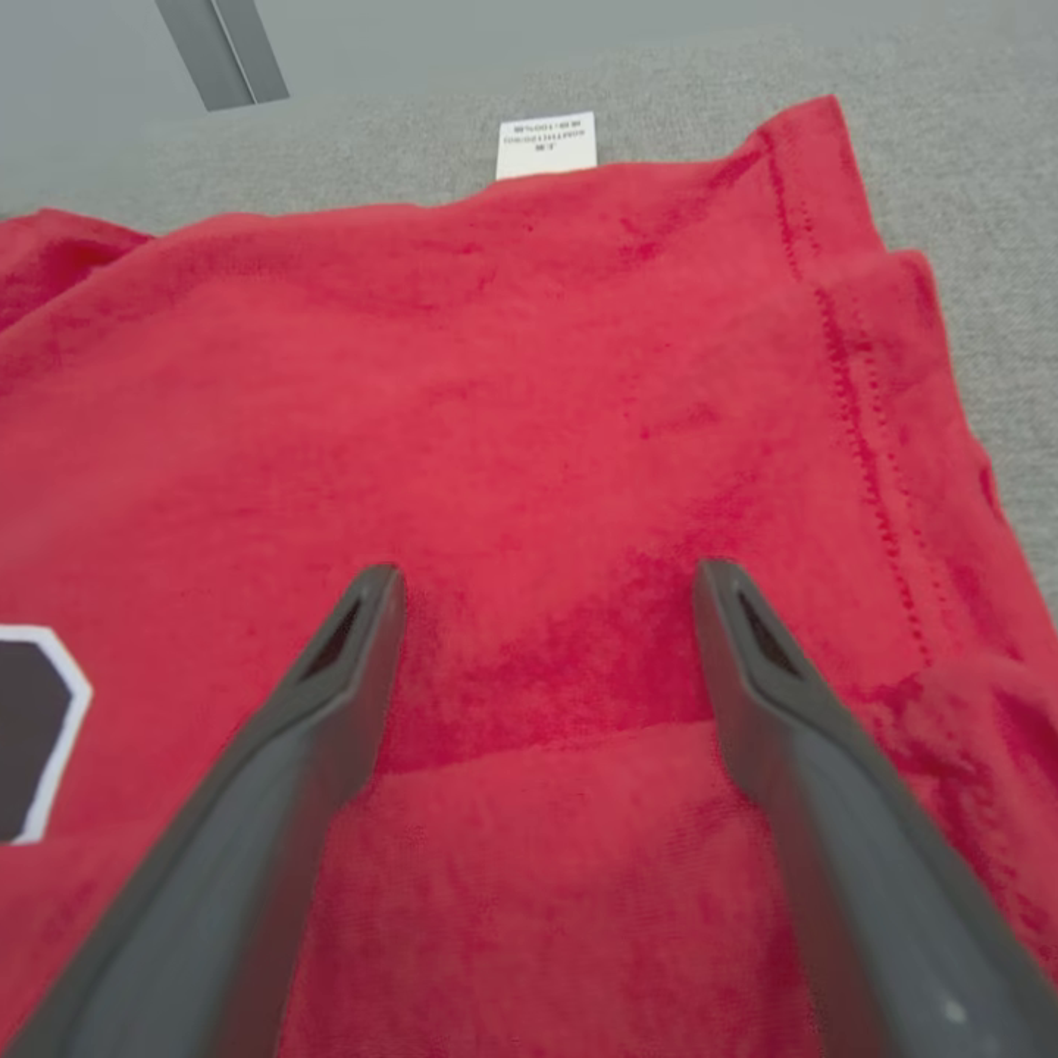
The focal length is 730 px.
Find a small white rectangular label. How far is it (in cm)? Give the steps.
Location: (542, 146)
Opposite edges: (497, 151), (595, 139)
Apparent span = √((595 - 497)² + (151 - 139)²) = 99 px
Physical span ≈ 2.6 cm
Distance from the camera = focal length × physical span / apparent span = 730 × 2.6 / 99 = 19.2 cm
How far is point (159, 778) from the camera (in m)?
0.106
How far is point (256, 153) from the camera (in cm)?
24.5
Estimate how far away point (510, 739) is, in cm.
10.3
